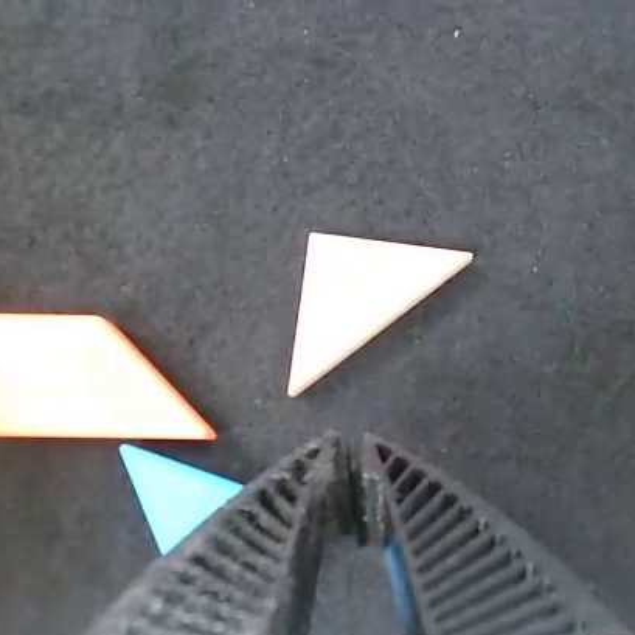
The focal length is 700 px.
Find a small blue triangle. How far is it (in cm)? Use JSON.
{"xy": [179, 496], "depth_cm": 14.3}
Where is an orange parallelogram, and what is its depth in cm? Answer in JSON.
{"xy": [10, 373], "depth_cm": 14.6}
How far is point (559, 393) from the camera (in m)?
0.153
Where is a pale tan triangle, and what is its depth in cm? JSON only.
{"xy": [362, 283], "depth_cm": 14.9}
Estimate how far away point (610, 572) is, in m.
0.149
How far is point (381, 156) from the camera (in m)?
0.159
